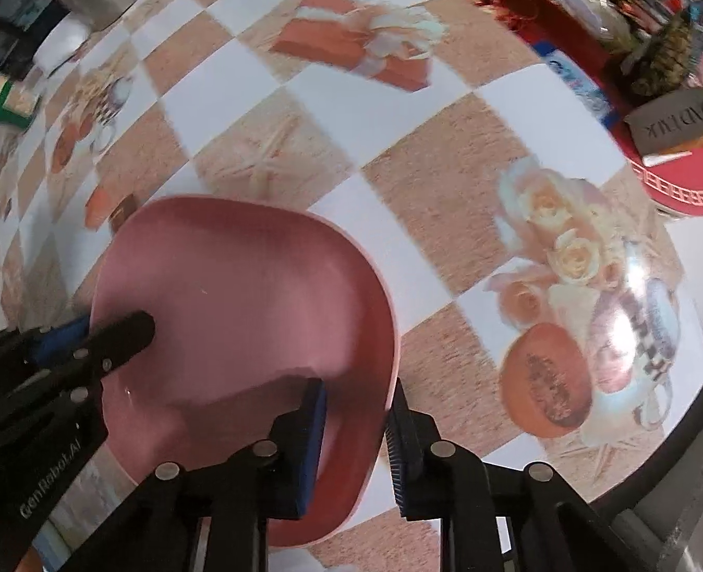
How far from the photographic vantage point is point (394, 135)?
6.03 inches

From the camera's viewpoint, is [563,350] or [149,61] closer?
[563,350]

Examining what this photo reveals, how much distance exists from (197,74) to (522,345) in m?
0.27

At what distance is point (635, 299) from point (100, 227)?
34.6cm

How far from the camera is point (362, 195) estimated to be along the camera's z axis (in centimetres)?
15.6

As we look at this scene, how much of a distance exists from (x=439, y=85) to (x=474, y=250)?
0.305 ft

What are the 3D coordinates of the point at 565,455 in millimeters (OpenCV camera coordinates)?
(116, 90, 130)

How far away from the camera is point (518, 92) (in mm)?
139

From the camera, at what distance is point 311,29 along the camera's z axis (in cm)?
16.4

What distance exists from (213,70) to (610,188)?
261mm

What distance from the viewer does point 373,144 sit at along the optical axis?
6.11 inches

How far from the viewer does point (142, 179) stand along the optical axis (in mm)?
179

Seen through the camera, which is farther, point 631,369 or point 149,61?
point 149,61

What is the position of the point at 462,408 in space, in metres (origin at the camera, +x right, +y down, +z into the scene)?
(0.054, 0.059, 0.144)

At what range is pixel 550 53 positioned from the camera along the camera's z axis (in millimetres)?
352

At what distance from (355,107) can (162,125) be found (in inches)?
5.40

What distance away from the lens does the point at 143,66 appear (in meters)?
0.19

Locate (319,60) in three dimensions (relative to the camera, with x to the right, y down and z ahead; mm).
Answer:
(-20, -137, 162)

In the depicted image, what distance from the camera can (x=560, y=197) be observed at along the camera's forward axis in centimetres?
13.5

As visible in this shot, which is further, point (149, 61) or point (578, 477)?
point (149, 61)

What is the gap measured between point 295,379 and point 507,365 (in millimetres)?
101
